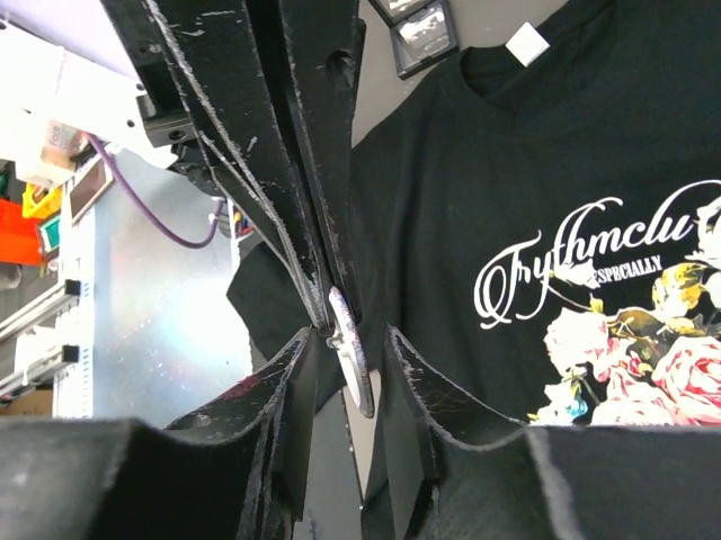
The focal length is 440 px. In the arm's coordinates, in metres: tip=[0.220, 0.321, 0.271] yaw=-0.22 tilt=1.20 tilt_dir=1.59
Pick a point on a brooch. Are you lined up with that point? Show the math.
Brooch: pixel (356, 352)
Going straight down, the gripper lands at: (349, 333)
Offset right in the picture ≈ 0.010 m
Offset up in the picture ≈ -0.008 m
Picture right, in the arm's axes = (cos(yaw), sin(yaw)) = (cos(-0.22), sin(-0.22)) = (0.976, -0.218)
Picture up, in the arm's axes = (-sin(yaw), cos(yaw)) = (0.218, 0.976)
Move = offset right × picture right + offset up × picture up = 0.010 × (0.976, -0.218) + (-0.008) × (0.218, 0.976) = (0.008, -0.010) m
New position = tip + move = (0.220, 0.321) + (0.008, -0.010) = (0.228, 0.311) m
Length of the move = √(0.008² + (-0.010)²) = 0.013 m
Lined up (within 0.02 m)? 0.013 < 0.02, so yes
